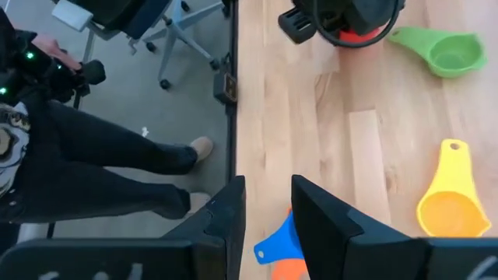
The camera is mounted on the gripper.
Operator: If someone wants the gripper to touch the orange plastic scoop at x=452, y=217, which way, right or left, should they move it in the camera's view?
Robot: right
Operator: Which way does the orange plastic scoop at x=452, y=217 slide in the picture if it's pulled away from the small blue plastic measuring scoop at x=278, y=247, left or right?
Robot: right
